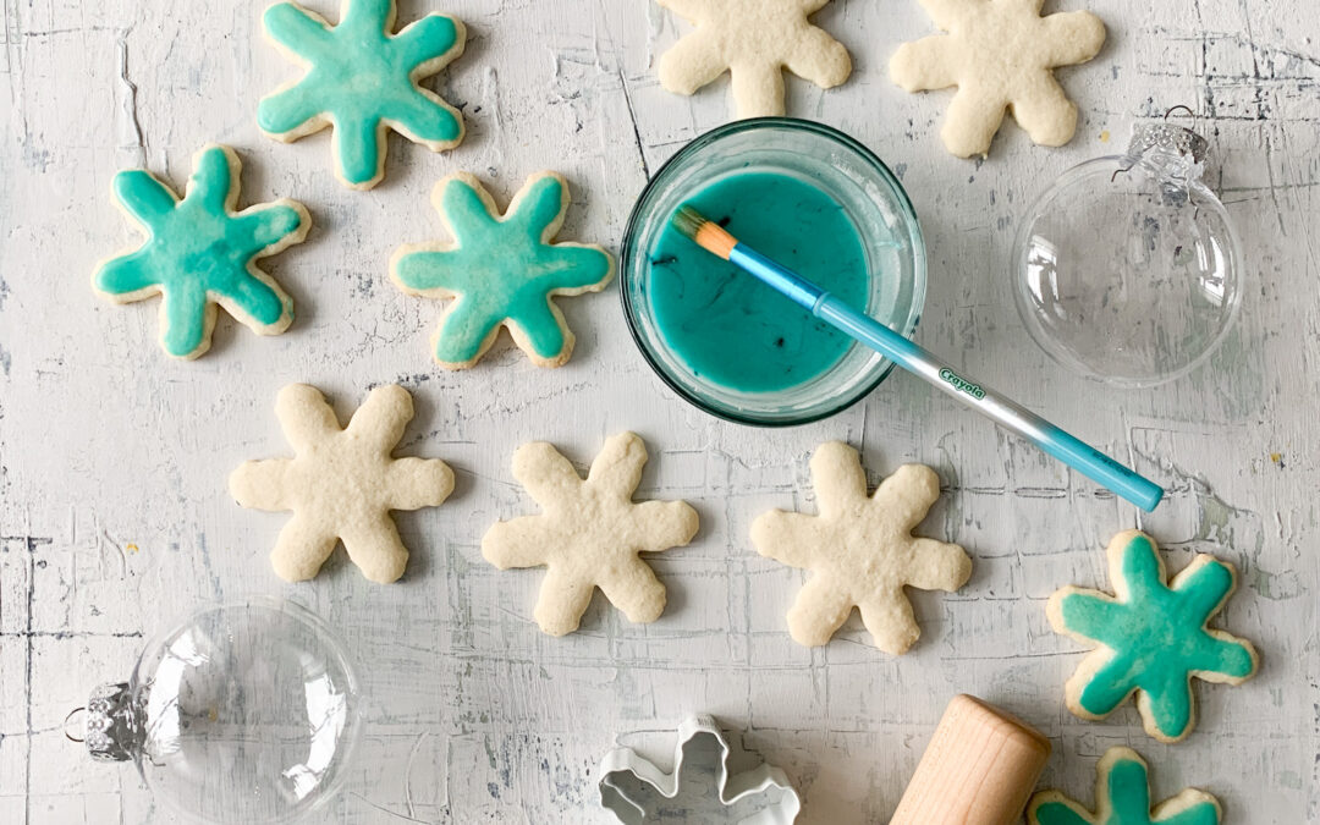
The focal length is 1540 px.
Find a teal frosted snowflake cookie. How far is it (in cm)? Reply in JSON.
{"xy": [500, 269], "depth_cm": 49.7}
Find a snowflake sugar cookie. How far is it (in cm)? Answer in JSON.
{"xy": [341, 482], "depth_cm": 50.0}
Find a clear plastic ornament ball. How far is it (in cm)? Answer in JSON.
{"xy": [1132, 263], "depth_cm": 49.7}
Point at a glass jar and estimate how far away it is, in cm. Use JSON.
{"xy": [859, 208], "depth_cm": 49.2}
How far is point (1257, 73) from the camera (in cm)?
51.0
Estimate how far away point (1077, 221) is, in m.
0.50
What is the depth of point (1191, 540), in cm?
51.1
